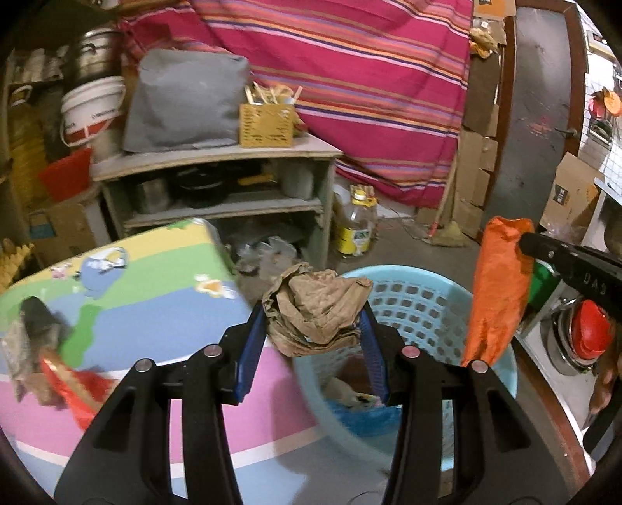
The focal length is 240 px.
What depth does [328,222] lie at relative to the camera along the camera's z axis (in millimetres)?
816

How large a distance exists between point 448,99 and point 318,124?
824mm

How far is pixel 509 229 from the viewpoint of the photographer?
0.154 m

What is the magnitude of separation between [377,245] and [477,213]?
79.2cm

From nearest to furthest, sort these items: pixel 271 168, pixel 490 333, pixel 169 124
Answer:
pixel 490 333, pixel 169 124, pixel 271 168

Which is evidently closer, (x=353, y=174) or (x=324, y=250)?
(x=324, y=250)

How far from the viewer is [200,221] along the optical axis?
0.412m

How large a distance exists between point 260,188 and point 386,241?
2.650 ft

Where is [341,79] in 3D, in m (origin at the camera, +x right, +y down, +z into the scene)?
(0.134, -0.723, 0.846)

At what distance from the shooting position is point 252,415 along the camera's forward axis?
15.8 centimetres

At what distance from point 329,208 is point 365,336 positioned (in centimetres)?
71.2

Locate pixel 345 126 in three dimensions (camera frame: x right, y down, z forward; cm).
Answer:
(15.4, -54.2, 97.9)

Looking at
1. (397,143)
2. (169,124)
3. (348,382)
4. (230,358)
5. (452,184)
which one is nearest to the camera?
(230,358)

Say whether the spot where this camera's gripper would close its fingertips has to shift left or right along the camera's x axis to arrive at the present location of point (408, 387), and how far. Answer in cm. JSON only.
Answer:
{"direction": "right", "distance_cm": 3.0}

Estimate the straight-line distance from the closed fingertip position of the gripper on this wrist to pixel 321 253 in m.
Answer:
0.770

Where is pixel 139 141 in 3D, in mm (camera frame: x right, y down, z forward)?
(-627, -386, 652)

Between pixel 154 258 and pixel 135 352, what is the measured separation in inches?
6.47

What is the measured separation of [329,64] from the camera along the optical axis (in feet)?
2.614

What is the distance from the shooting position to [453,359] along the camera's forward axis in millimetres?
279

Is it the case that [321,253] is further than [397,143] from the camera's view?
No

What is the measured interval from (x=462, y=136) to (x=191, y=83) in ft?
5.034

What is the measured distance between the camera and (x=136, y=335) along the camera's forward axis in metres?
0.203

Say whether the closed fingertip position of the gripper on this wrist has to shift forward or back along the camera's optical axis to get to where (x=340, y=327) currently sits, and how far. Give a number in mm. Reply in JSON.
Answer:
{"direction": "back", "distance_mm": 32}

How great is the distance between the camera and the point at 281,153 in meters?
0.625

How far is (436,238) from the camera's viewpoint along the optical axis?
133.6 cm

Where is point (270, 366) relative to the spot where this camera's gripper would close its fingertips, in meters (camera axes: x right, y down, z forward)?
(-0.036, 0.075, 0.068)

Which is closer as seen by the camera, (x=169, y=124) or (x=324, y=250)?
(x=169, y=124)
